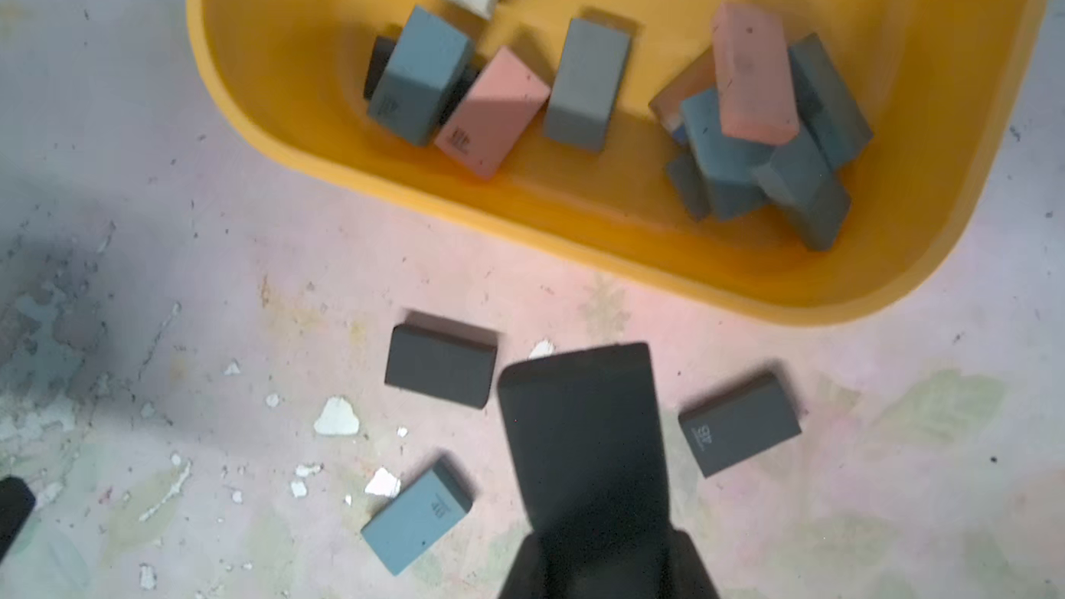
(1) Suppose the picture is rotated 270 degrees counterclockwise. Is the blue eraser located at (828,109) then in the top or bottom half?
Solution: bottom
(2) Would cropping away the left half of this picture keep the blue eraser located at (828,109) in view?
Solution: yes
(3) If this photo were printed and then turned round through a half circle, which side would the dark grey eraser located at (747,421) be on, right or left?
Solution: left
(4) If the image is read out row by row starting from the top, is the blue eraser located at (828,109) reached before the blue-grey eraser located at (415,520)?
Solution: yes
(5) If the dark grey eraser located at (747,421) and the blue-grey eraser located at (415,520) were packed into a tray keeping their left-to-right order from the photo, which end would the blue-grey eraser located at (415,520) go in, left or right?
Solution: left
